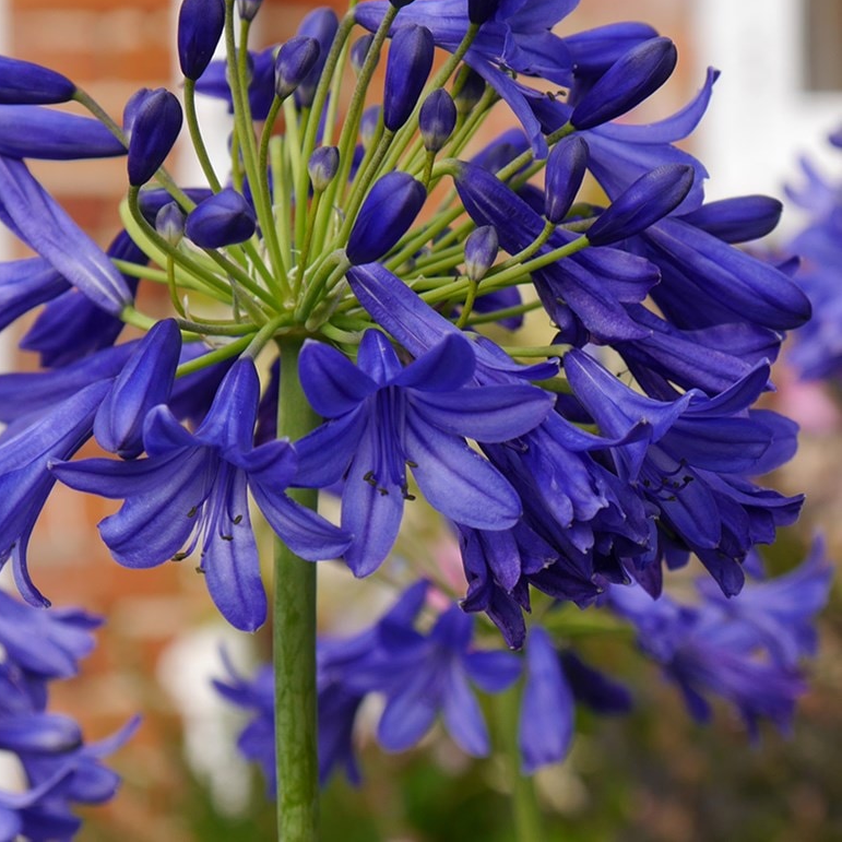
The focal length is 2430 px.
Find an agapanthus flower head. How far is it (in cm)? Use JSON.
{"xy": [393, 346], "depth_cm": 44.3}
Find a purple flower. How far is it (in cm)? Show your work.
Location: (206, 499)
Opposite edges: (58, 462), (335, 556)
Apparent span = sqrt((335 - 58)^2 + (556 - 462)^2) = 293 px
Real span ≈ 5.1 cm
Depth = focal length * real span / apparent span = 2430 * 5.1 / 293 = 42.3 cm
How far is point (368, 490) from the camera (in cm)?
43.0
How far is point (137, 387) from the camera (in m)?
0.422
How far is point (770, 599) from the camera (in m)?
0.610
